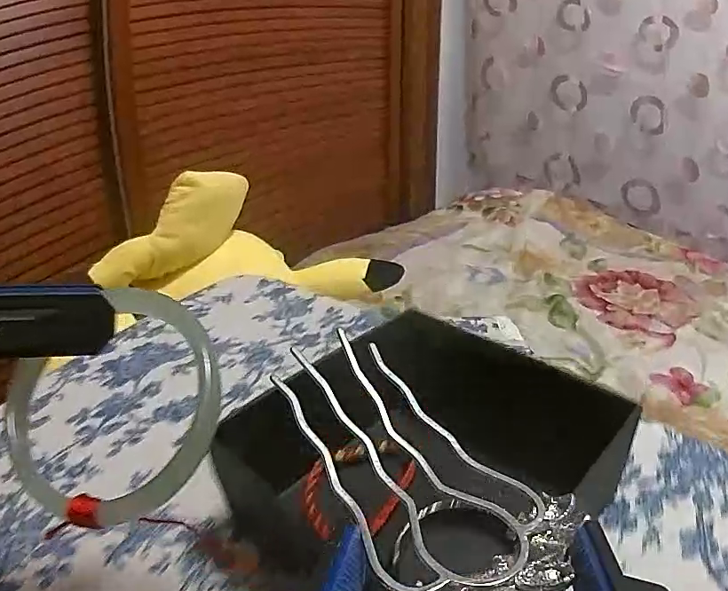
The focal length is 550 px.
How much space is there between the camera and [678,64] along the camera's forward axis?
158.8 cm

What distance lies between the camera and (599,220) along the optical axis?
130.3cm

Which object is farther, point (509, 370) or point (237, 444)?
point (509, 370)

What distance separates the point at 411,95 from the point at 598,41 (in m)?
0.92

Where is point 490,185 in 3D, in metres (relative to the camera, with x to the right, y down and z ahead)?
(0.526, -0.487, 2.293)

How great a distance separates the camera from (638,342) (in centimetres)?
84.5

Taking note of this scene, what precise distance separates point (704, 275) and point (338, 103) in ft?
2.99

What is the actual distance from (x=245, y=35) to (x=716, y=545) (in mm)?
1047

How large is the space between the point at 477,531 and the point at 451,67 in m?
2.23

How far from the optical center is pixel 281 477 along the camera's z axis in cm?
24.1

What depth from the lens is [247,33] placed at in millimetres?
946

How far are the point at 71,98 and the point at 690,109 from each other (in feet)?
6.03

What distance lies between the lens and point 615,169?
189.4 cm

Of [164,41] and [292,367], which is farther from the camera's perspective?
[164,41]

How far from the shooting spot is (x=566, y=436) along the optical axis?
223 mm

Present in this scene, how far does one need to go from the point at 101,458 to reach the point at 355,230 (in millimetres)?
1096

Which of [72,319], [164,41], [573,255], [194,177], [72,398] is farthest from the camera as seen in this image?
[573,255]

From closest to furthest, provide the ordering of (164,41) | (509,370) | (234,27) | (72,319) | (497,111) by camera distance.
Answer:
(72,319), (509,370), (164,41), (234,27), (497,111)

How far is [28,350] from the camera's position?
133 mm

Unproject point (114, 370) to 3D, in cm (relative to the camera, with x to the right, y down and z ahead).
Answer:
(-18.4, 4.6, 36.8)

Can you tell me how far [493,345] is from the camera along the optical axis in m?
0.24

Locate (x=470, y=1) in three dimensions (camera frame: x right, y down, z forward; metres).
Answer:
(0.373, -1.253, 2.034)
